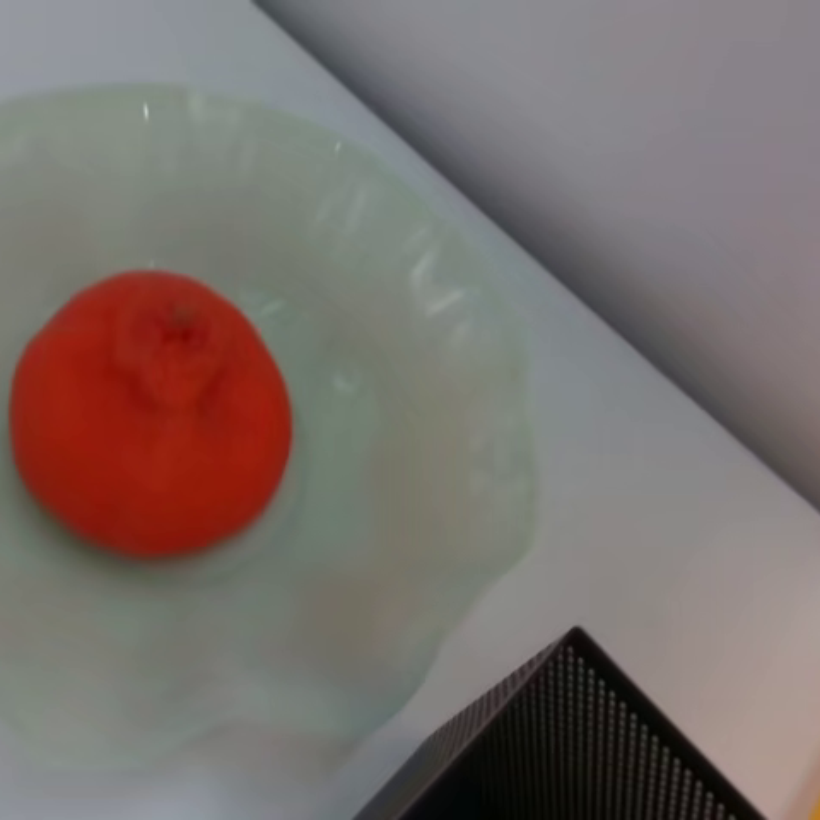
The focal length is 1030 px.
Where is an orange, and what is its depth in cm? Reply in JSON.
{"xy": [149, 410], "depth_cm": 28.1}
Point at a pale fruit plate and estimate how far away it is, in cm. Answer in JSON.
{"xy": [455, 445], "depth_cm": 35.1}
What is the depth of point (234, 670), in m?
0.313
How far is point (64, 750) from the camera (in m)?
0.293
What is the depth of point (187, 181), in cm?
35.4
